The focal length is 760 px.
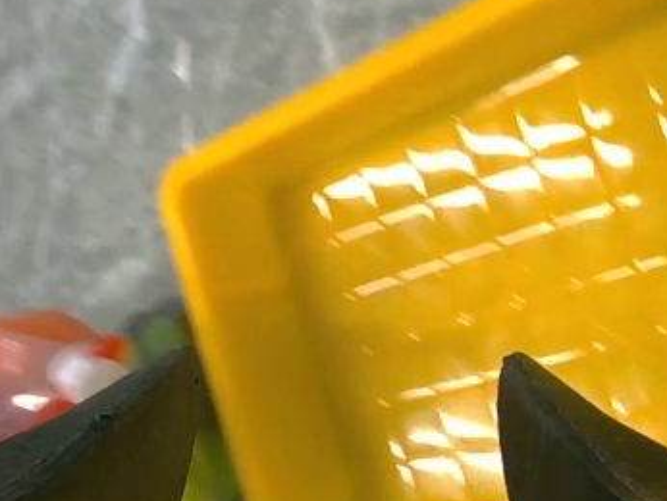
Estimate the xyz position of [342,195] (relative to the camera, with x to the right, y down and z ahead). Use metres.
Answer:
(0.004, -0.026, 0.361)

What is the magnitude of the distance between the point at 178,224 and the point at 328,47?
111 mm

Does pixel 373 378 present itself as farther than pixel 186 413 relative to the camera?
Yes

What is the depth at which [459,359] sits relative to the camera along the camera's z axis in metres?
0.332

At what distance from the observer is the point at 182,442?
14.0 cm

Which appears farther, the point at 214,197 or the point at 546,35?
the point at 214,197

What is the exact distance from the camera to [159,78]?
422mm

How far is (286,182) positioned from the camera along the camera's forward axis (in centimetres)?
37.2

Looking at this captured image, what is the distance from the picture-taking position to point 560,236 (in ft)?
1.001

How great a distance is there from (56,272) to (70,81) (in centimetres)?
11.6

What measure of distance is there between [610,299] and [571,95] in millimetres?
83

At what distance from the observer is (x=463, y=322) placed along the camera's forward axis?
0.330 meters

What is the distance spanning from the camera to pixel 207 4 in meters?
0.401

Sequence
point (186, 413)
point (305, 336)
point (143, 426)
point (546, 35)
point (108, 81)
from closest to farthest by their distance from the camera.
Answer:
point (143, 426)
point (186, 413)
point (546, 35)
point (305, 336)
point (108, 81)

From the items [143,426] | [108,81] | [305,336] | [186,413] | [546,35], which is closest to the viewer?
[143,426]

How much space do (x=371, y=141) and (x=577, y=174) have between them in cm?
9.3

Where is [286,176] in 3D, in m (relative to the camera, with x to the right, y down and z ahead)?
(-0.022, -0.035, 0.362)

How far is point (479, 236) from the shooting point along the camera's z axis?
324mm

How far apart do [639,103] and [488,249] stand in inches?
3.30

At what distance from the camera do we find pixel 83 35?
17.80 inches

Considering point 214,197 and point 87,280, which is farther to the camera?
point 87,280

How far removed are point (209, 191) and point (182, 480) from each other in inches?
8.65

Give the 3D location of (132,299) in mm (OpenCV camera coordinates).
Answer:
(-116, 29, 443)
